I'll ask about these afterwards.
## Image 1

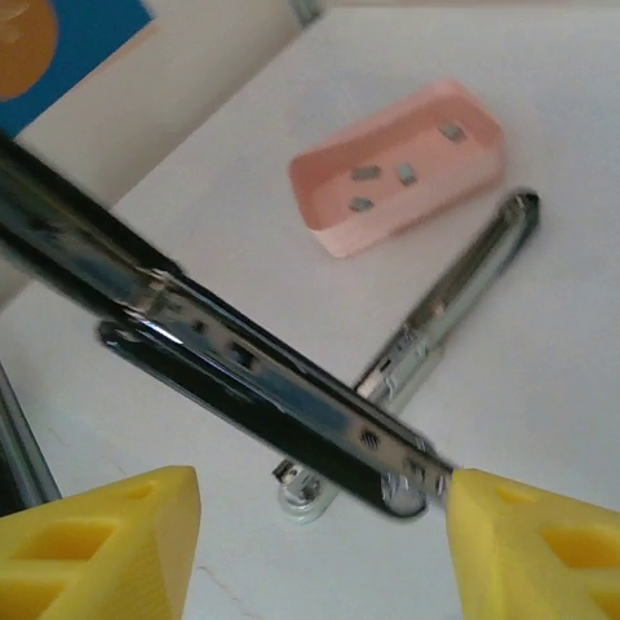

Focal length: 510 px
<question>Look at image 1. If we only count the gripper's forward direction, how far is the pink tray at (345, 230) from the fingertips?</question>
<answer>34.2 cm more.</answer>
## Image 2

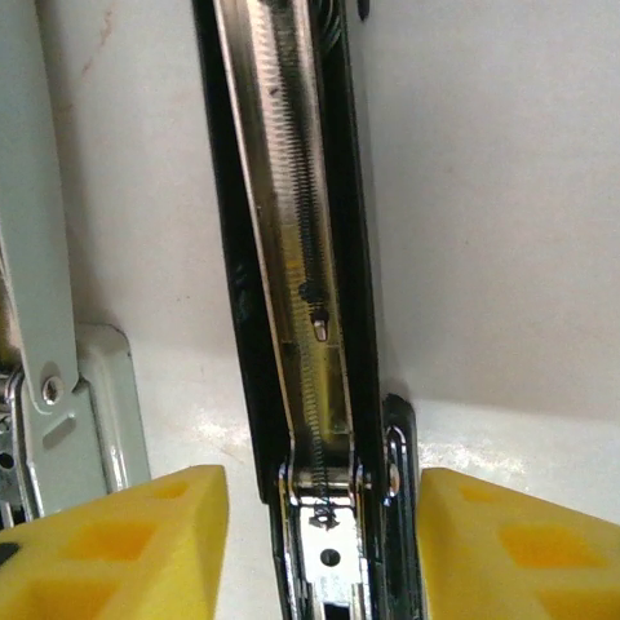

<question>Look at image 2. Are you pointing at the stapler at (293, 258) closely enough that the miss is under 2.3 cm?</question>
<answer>no</answer>
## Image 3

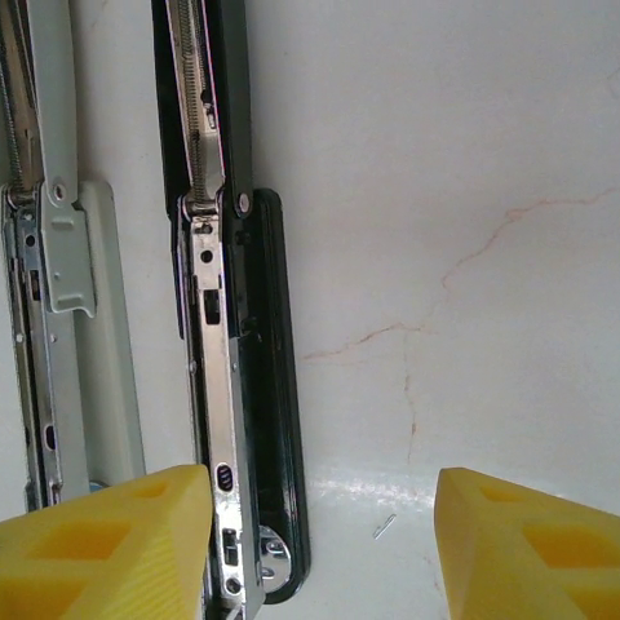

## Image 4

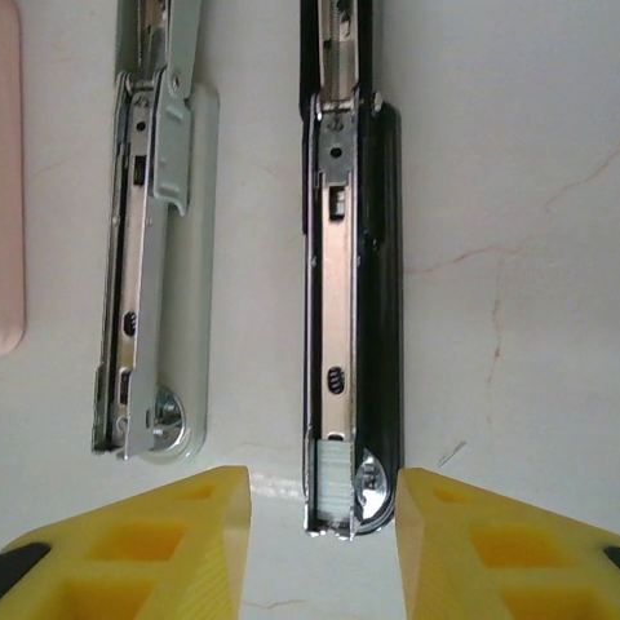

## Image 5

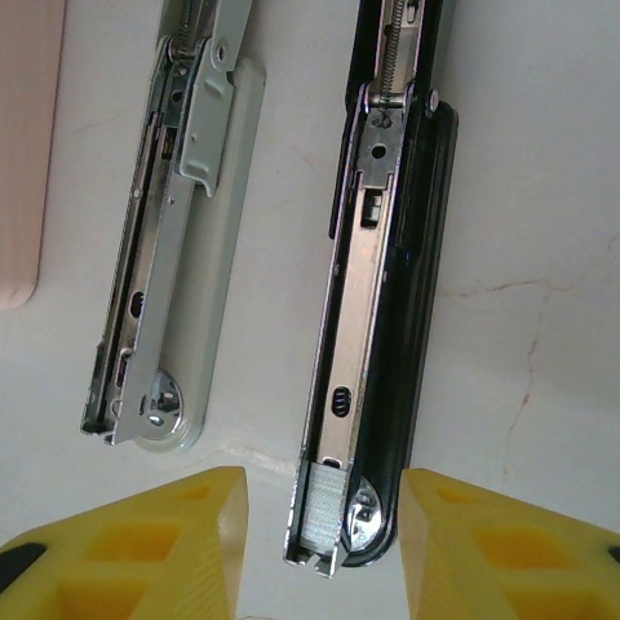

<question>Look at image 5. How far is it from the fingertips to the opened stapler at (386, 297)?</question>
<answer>It's 6.6 cm.</answer>
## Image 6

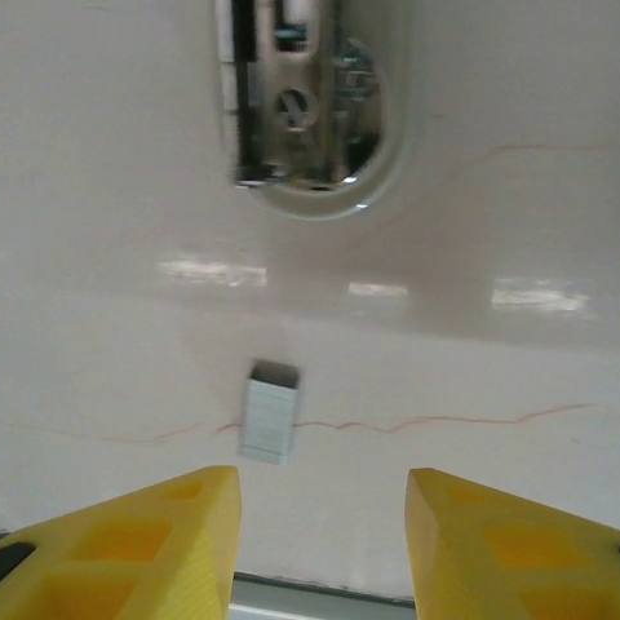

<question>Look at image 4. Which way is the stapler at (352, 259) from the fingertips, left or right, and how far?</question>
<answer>Roughly 0.9 cm right.</answer>
